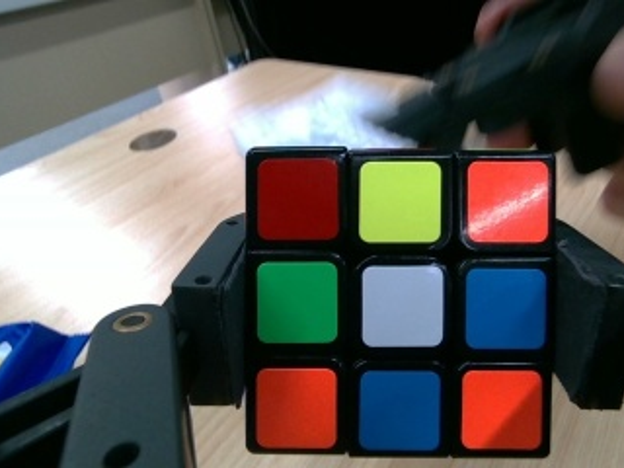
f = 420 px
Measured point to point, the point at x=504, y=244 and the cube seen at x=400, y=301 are 2.3 cm apart.
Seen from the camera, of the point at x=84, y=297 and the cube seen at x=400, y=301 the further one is the point at x=84, y=297.
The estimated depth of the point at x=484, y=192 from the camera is 7.9 cm.
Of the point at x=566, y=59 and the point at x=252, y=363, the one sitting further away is the point at x=566, y=59.
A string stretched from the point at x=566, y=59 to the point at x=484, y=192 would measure 5.7 cm.
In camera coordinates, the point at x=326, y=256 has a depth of 8.1 cm.
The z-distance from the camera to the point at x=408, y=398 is 8.0 cm.
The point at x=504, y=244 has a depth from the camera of 7.9 cm.
